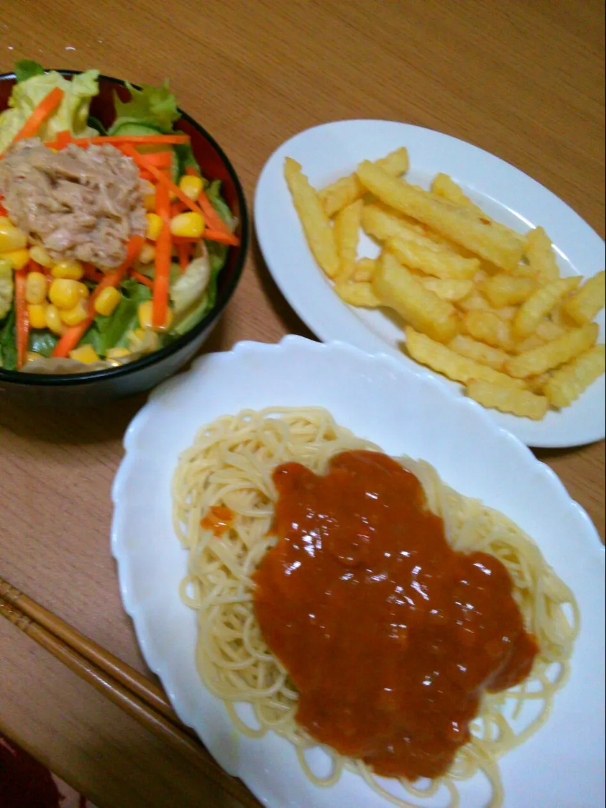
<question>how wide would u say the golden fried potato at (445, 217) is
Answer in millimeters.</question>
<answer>Something like 14 mm.</answer>
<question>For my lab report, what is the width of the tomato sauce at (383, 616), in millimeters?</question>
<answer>Approximately 86 mm.</answer>
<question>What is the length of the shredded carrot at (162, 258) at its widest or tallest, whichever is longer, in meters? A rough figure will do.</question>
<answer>It measures roughly 0.05 m.</answer>
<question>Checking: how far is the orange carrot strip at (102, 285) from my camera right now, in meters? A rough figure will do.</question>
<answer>It's 0.26 m away.</answer>
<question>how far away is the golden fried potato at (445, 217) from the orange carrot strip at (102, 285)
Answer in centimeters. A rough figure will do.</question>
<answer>Approximately 17 cm.</answer>
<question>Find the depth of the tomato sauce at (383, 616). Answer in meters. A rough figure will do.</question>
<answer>0.27 m, roughly.</answer>
